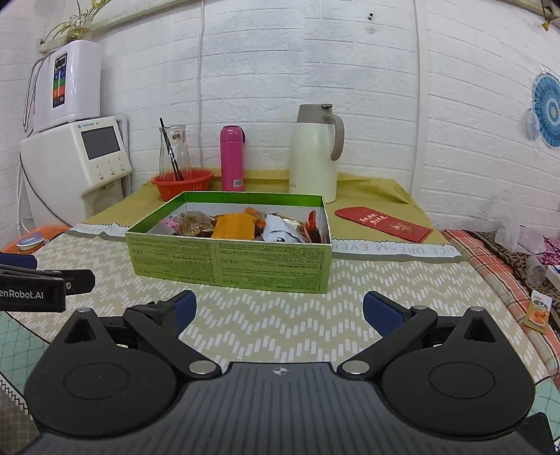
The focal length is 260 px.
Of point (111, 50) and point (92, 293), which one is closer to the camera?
point (92, 293)

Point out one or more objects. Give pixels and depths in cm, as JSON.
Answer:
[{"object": "green box", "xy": [231, 257], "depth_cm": 31.8}]

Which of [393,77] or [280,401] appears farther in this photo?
[393,77]

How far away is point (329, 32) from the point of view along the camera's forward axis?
2.008ft

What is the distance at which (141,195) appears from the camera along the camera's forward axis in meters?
0.759

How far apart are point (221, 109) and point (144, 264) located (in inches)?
22.92

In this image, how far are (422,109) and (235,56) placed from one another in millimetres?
601

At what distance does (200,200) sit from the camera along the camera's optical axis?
0.522m

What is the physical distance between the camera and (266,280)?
0.327m

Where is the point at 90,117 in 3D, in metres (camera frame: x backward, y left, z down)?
(-0.650, 0.645, -0.374)

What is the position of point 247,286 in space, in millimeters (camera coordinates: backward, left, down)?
(-335, 44, 78)

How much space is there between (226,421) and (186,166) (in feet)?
2.432

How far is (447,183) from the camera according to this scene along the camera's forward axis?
2.410 feet

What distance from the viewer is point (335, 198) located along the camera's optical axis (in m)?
0.718

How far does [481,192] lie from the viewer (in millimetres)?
723

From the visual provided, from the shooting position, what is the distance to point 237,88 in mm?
712

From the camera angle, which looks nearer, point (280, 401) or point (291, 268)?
point (280, 401)

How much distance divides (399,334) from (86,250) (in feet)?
1.777
